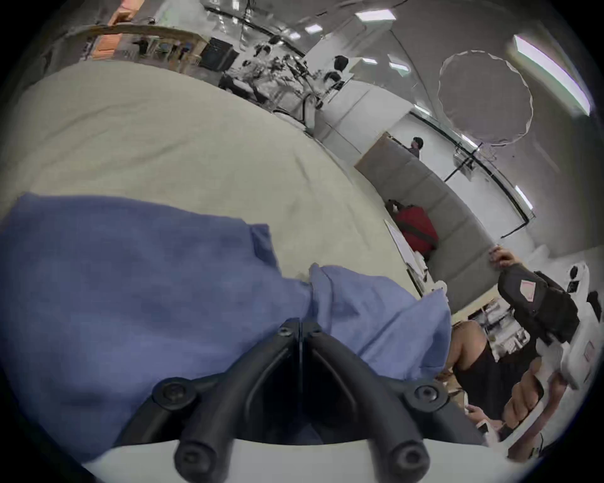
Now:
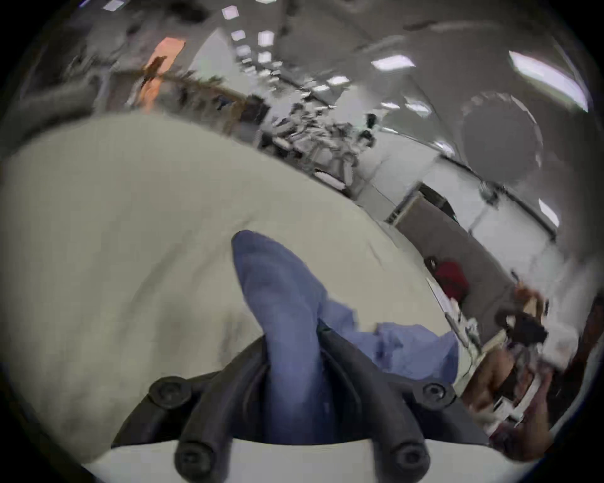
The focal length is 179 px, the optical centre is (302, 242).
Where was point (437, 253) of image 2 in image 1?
[401, 198]
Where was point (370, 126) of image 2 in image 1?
[338, 69]
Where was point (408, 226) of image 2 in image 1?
[369, 165]
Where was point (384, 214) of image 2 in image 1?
[350, 160]
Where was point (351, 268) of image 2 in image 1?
[236, 168]
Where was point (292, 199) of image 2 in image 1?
[193, 104]
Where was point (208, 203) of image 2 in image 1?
out of view
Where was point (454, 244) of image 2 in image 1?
[421, 188]
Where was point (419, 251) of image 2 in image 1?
[379, 193]
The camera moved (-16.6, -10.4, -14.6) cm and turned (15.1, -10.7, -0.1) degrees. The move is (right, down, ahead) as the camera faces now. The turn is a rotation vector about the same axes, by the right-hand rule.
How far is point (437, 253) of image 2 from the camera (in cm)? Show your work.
Match in image 1: (401, 198)
Lens distortion: too large to triangulate
Depth by eye ≈ 94.6 cm
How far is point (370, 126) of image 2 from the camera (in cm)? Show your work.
Match in image 1: (338, 69)
Lens distortion: too large to triangulate
Depth by eye ≈ 217.5 cm
